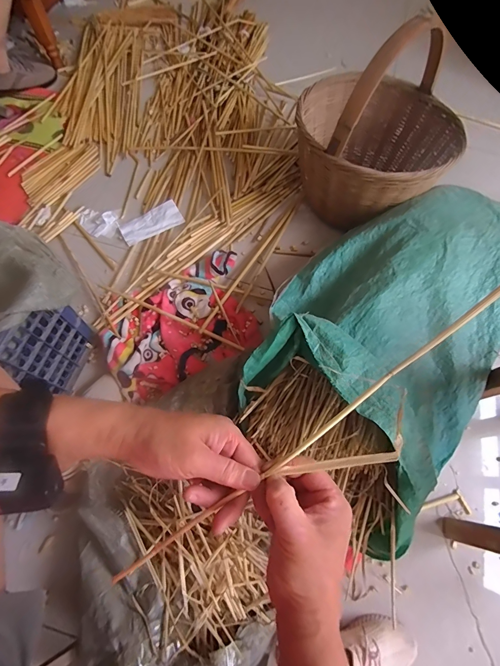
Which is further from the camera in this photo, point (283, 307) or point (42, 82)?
point (42, 82)

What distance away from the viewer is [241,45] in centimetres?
130.2

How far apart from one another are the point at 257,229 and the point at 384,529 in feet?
2.599

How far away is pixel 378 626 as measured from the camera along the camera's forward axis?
23.50 inches

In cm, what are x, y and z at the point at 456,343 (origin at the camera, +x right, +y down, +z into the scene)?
(41.1, 2.1, 65.5)

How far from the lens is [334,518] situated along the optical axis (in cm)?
25.7

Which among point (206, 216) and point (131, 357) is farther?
point (206, 216)

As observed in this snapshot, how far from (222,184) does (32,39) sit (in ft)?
3.629

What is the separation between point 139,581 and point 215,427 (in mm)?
467

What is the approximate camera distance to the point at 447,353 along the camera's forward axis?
2.114 feet

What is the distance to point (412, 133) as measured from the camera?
0.973 m

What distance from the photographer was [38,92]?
1134mm

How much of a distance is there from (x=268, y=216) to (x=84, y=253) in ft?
1.766

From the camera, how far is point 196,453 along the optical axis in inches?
10.22

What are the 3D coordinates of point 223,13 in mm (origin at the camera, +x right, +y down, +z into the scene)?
(-114, -1370, 1413)

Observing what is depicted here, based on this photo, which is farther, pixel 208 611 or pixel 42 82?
pixel 42 82

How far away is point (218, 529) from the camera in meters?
0.255

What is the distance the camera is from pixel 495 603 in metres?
0.649

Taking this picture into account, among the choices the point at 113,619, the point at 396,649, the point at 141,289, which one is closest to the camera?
the point at 113,619

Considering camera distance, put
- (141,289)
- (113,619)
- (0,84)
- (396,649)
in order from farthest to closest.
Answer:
(0,84)
(141,289)
(396,649)
(113,619)

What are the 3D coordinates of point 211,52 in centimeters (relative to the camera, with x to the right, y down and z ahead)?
(-15.0, -108.2, 127.1)

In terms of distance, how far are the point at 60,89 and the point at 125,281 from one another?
33.12 inches

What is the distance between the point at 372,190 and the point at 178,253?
528mm
